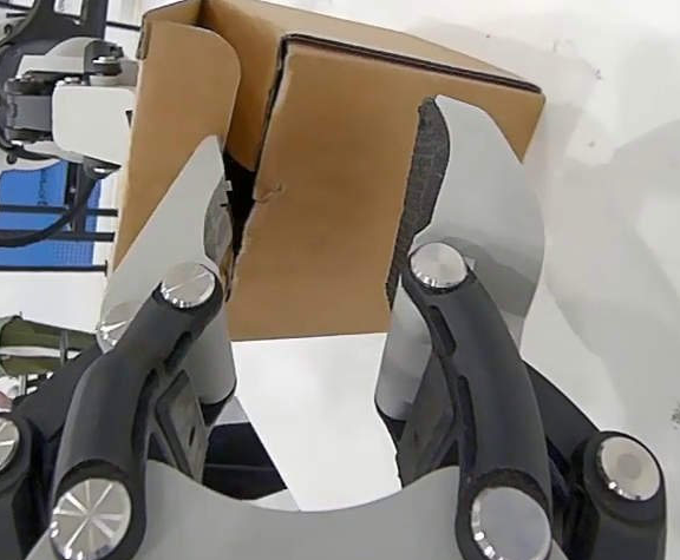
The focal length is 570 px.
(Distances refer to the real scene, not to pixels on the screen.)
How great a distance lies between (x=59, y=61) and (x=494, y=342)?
18.5 centimetres

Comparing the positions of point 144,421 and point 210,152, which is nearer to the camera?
point 144,421

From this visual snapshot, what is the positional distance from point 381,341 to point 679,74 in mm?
142

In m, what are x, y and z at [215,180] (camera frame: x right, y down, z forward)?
(-0.027, -0.020, 0.115)

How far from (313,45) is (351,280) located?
6.3cm

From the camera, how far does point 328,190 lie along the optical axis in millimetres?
137

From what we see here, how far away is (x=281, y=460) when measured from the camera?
307 mm

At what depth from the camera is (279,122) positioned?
0.407ft

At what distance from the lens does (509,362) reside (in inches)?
3.18

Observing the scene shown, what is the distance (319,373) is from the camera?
274 millimetres

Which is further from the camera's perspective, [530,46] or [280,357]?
[280,357]

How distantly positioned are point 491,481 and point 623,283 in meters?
0.086

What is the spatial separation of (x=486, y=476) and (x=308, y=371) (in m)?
0.216

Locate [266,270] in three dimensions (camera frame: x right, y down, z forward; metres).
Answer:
(-0.020, -0.002, 0.147)

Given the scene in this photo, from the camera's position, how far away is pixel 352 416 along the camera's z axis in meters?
0.249

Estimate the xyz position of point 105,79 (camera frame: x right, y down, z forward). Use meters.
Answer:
(-0.077, -0.062, 0.171)

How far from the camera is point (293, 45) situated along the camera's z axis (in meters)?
0.115

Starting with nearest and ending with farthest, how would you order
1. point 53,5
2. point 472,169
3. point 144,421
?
point 144,421
point 472,169
point 53,5

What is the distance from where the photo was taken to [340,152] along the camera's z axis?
131 mm

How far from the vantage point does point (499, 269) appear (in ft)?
0.320

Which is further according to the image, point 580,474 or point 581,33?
point 581,33

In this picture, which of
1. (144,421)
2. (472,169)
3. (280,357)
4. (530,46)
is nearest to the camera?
(144,421)

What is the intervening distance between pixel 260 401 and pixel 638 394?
0.746 ft
